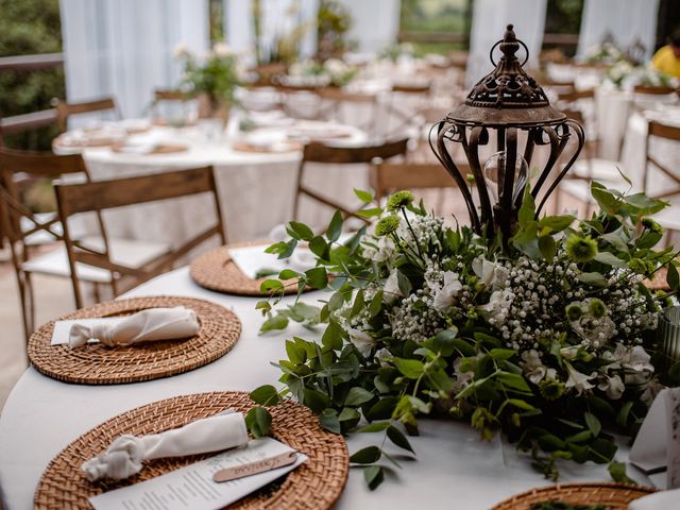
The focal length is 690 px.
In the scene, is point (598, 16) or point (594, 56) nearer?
point (594, 56)

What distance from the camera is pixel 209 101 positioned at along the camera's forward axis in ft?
10.9

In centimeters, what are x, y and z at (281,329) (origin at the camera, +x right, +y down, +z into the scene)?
(-11, 14, 129)

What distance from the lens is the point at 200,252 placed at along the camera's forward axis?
304 cm

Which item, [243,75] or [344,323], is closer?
[344,323]

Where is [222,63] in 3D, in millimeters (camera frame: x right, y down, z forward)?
(-560, -915, 3309)

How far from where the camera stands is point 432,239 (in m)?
1.08

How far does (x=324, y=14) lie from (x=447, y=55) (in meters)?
2.10

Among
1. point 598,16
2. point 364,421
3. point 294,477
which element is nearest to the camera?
point 294,477

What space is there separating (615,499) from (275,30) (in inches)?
306

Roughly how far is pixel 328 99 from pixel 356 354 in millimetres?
3914

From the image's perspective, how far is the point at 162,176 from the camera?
200cm

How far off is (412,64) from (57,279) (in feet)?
19.3

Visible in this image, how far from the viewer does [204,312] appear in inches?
53.4

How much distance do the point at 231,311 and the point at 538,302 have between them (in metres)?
0.64

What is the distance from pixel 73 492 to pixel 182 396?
25 cm

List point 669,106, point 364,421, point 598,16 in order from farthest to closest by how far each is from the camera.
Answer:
point 598,16 > point 669,106 > point 364,421

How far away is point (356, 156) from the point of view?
8.24ft

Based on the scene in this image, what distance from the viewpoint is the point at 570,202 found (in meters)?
5.05

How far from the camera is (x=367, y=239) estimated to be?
1241 mm

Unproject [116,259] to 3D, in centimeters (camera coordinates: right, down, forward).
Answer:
(-86, 2, 265)

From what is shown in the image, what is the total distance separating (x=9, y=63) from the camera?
4133 millimetres

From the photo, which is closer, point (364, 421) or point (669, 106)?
point (364, 421)
